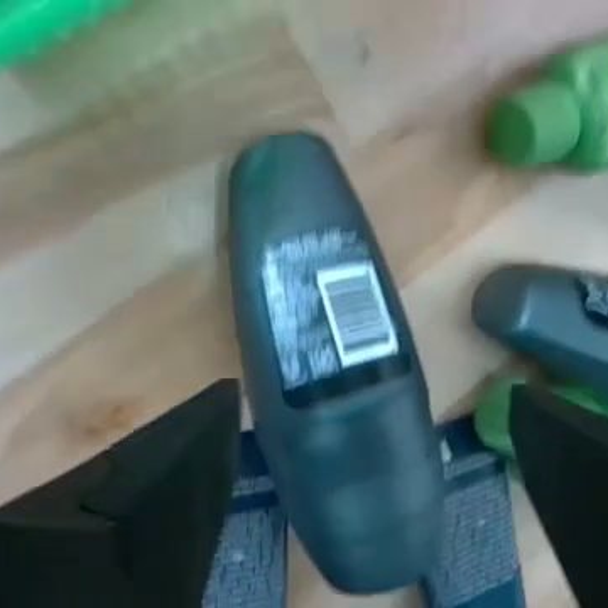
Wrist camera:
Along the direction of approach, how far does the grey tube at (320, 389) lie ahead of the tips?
1.3cm

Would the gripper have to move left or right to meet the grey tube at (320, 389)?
Left

